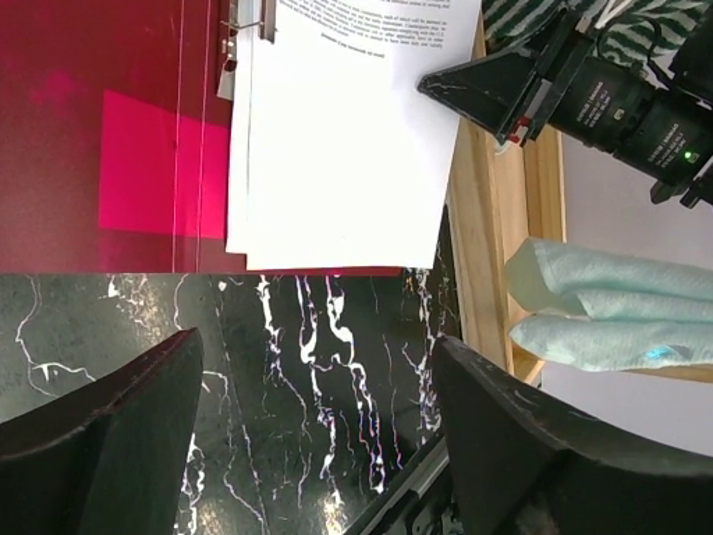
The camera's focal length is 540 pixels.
- Camera distance of the spot at pixel (x=592, y=70), in millimeters?
= 393
- Which one is less deep in the scene, the spot at pixel (x=327, y=449) or the spot at pixel (x=205, y=365)?
= spot at pixel (x=205, y=365)
- Estimate the camera's range to the spot at pixel (x=333, y=482). In millimeters, please.
= 455
- Given the spot at pixel (x=357, y=319) and the spot at pixel (x=421, y=329), return the one closer to the camera.
= spot at pixel (x=357, y=319)
